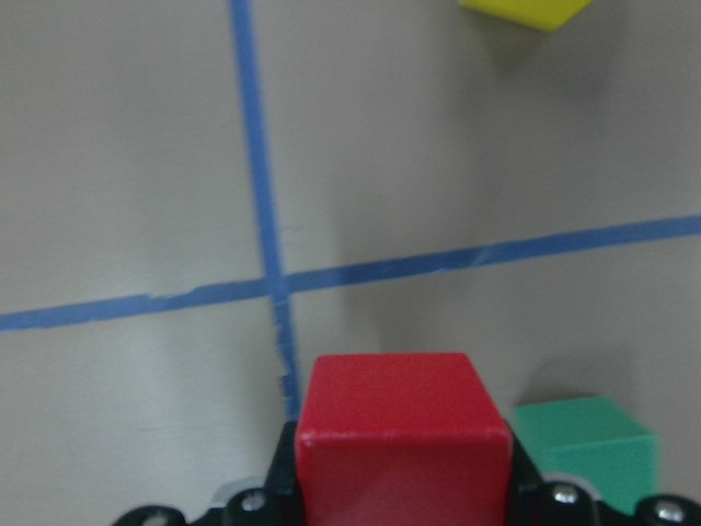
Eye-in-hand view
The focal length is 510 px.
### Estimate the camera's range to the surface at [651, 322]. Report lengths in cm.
26.2 centimetres from the camera.

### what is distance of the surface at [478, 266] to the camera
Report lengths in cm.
Around 25.7 centimetres.

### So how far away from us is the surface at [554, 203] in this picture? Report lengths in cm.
It's about 25.4 centimetres away.

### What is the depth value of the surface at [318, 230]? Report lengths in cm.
Depth: 25.3 centimetres.

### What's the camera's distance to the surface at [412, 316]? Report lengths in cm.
Depth: 25.9 centimetres.

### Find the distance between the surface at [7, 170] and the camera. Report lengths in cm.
24.7 centimetres or so.

